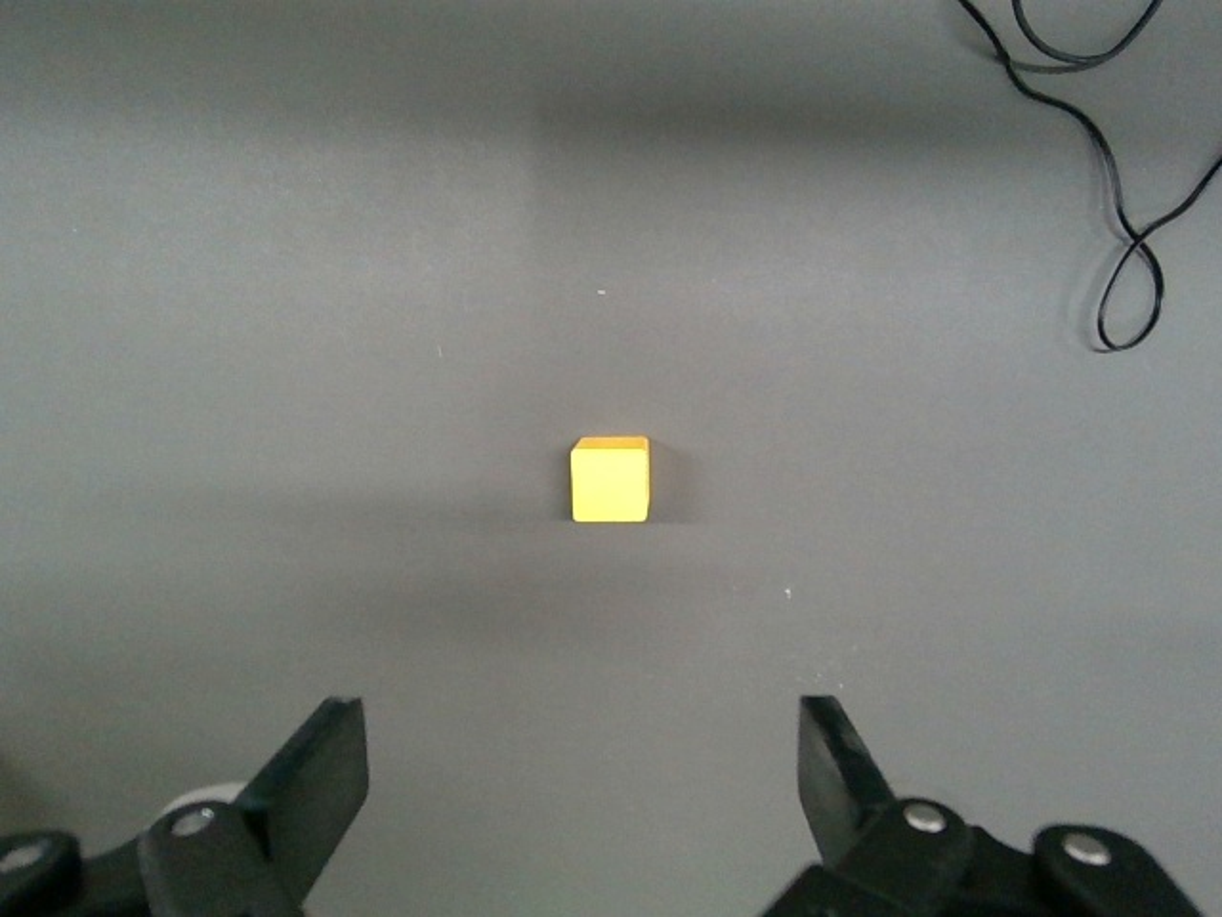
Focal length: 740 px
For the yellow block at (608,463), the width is 5.1 centimeters.
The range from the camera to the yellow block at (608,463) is 49.0 centimeters.
